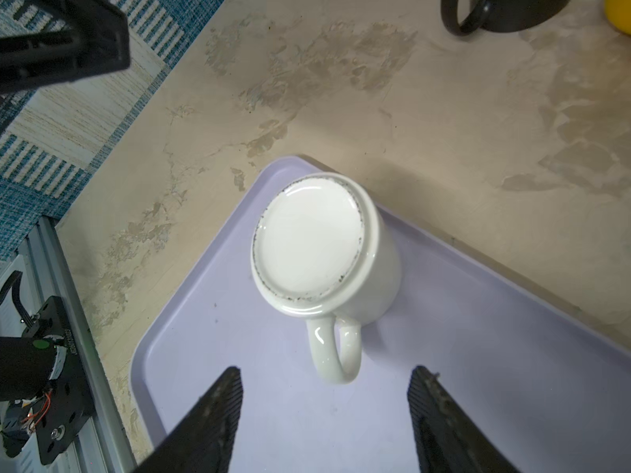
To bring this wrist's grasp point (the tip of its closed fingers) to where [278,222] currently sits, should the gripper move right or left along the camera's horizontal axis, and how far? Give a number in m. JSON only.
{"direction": "left", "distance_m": 0.025}

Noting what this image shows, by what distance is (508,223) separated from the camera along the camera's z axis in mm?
182

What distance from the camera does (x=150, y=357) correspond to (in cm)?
28.2

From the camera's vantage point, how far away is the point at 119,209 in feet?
1.350

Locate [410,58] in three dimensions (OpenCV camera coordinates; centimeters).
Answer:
(9.7, -17.0, 26.5)

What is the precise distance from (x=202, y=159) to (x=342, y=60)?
214mm

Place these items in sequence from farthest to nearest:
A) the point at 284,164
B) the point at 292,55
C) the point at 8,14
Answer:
the point at 8,14 > the point at 292,55 > the point at 284,164

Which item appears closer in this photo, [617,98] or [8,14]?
[617,98]

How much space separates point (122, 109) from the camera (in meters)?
0.531

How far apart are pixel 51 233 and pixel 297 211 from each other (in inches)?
22.53

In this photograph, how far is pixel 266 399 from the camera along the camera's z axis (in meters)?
0.216

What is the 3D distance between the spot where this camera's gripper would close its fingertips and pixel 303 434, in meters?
0.132

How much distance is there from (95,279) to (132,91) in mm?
357

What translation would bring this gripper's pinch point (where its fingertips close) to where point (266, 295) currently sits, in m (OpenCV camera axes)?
(-0.030, -0.018, 0.058)

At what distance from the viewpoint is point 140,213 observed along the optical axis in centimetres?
38.4

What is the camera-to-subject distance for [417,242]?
0.658ft

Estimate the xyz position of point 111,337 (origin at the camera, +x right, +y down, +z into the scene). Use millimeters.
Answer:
(-239, 111, 325)

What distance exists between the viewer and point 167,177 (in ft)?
1.260

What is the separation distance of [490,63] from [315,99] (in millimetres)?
173

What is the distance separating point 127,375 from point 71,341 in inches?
4.74

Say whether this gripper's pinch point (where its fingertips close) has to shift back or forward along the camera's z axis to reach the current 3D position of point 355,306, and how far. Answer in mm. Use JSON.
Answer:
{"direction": "forward", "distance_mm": 52}

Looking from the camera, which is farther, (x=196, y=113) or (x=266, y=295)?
(x=196, y=113)

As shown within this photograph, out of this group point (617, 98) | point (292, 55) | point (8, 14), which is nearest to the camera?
point (617, 98)

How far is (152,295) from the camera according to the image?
1.043 ft

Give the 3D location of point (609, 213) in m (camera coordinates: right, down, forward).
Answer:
(0.184, -0.013, 0.159)

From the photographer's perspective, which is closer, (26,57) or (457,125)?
(26,57)

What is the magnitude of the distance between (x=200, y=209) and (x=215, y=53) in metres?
0.277
